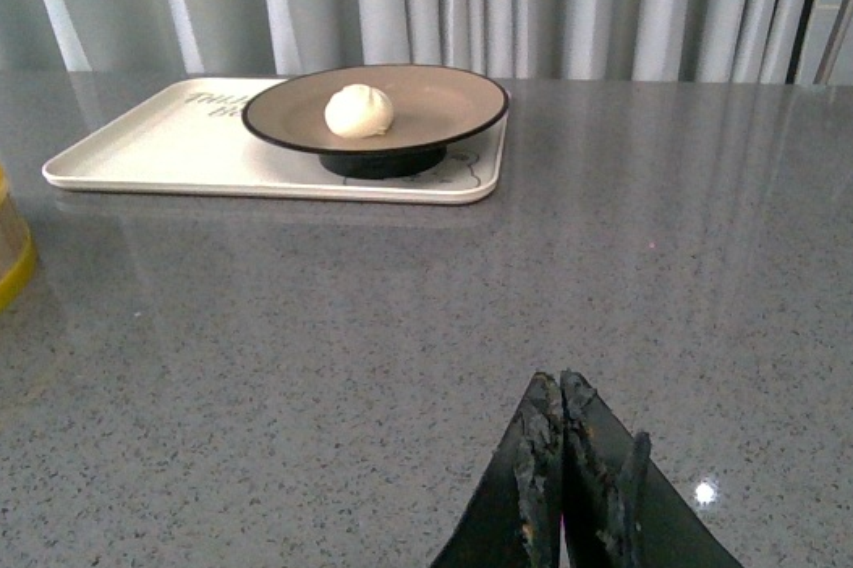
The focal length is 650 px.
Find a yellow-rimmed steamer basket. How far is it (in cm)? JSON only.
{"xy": [0, 240], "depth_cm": 38.6}
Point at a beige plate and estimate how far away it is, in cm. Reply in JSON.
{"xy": [444, 105], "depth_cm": 60.9}
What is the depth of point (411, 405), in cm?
31.6
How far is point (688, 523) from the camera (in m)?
0.068
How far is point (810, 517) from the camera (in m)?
0.260
